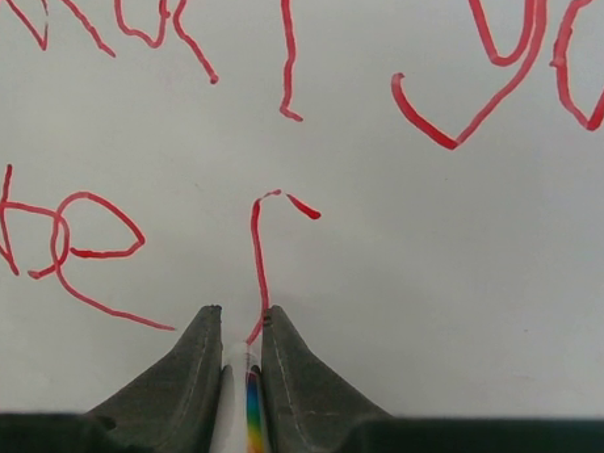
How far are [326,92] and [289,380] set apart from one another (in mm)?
86

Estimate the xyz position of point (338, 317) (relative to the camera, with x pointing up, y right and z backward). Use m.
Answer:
(-0.028, 0.011, -0.176)

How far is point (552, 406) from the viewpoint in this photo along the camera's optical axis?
172mm

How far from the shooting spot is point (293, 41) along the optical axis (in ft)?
0.490

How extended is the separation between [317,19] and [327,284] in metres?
0.075

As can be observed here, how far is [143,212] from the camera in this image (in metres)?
0.176

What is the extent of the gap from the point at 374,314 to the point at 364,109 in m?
0.061

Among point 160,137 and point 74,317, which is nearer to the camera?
point 160,137

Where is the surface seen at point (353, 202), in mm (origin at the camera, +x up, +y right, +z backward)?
(6, 14, -163)

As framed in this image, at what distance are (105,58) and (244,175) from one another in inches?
2.04

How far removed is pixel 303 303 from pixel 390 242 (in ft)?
0.111

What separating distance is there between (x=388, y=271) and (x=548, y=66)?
2.61 inches

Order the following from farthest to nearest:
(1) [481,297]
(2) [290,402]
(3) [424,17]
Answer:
(1) [481,297], (3) [424,17], (2) [290,402]

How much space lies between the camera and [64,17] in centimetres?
15.6

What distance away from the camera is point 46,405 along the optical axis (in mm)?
218

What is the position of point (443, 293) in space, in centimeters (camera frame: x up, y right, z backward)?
(-1.9, 4.0, -16.7)

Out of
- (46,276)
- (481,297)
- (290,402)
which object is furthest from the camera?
(46,276)

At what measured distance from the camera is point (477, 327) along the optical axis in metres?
0.169

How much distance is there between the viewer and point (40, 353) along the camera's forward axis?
208mm

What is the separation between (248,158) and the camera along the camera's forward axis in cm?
16.4

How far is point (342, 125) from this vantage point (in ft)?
0.510

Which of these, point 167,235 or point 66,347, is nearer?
point 167,235

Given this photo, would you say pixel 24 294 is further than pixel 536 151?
Yes
